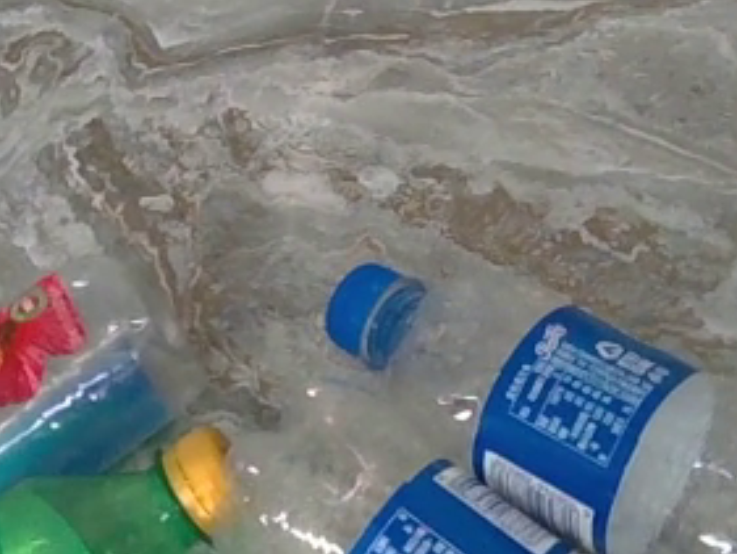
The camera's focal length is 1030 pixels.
The loose blue cap at <373, 311> is how far from the camera? Use mm. A rough figure will do. Reply in plain English.

The loose blue cap at <373, 311> is at a depth of 315 mm.

The point at <331, 82> is how far from the camera? Use mm. A rough figure will do. Reply in plain English.

The point at <331, 82> is at a depth of 412 mm.

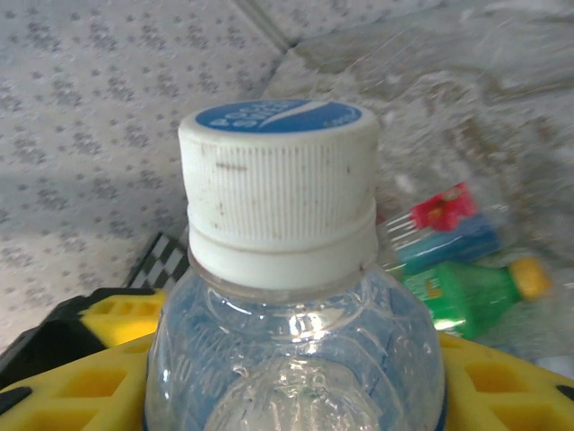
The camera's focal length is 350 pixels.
The bottle at <287, 340> is how far from the camera? Use mm. A rough figure will do. Reply in plain English.

The bottle at <287, 340> is at a depth of 68 mm.

The point at <415, 398> is how far from the camera? Use mm. A rough figure will do. Reply in plain English.

The point at <415, 398> is at a depth of 65 mm.

